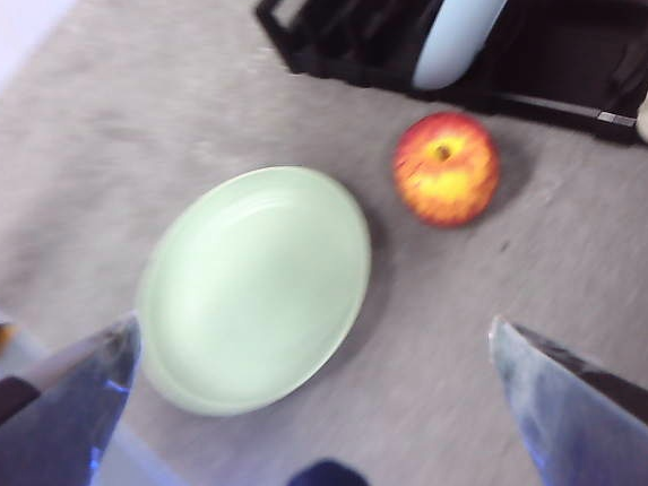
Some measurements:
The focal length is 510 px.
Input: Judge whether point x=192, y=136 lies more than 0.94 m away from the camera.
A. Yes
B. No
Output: B
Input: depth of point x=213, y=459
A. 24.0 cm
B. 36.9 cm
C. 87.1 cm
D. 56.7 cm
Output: B
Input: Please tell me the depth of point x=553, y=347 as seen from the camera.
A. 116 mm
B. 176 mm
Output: A
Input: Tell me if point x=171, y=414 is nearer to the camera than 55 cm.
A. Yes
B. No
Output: A
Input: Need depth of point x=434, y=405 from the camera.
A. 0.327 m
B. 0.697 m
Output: A
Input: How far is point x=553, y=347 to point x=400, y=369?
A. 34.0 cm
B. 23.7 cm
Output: B
